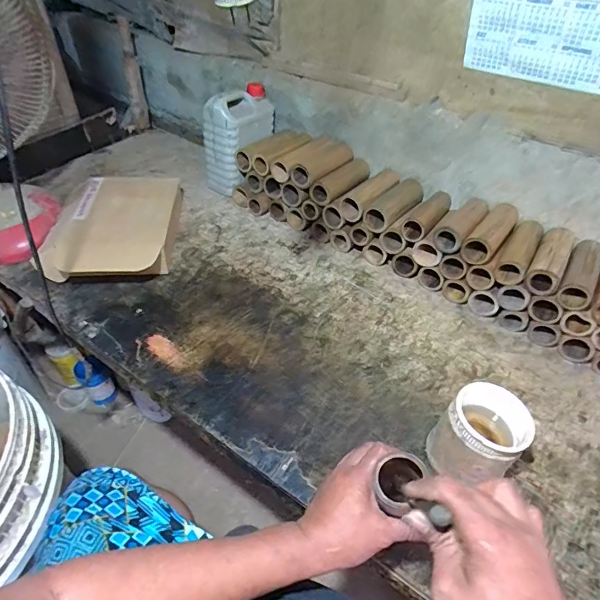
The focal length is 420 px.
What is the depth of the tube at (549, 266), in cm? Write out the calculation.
Edge pixels: (565, 228), (535, 295)
Actual size ≈ 13.7 cm
Apparent size = √((565 − 535)² + (295 − 228)²) = 73 px
Distance from the camera = focal length × actual size / apparent size = 420 × 13.7 / 73 = 78.8 cm
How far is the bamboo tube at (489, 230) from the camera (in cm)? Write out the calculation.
Edge pixels: (514, 206), (467, 262)
Actual size ≈ 14.5 cm
Apparent size = √((514 − 467)² + (262 − 206)²) = 73 px
Distance from the camera = focal length × actual size / apparent size = 420 × 14.5 / 73 = 83.4 cm
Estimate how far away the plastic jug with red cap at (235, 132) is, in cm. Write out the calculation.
Edge pixels: (231, 91), (230, 196)
Actual size ≈ 26.8 cm
Apparent size = √((231 − 230)² + (196 − 91)²) = 105 px
Distance from the camera = focal length × actual size / apparent size = 420 × 26.8 / 105 = 107.2 cm
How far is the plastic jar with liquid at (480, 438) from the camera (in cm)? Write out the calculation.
Edge pixels: (500, 386), (438, 473)
Actual size ≈ 14.4 cm
Apparent size = √((500 − 438)² + (473 − 386)²) = 107 px
Distance from the camera = focal length × actual size / apparent size = 420 × 14.4 / 107 = 56.5 cm
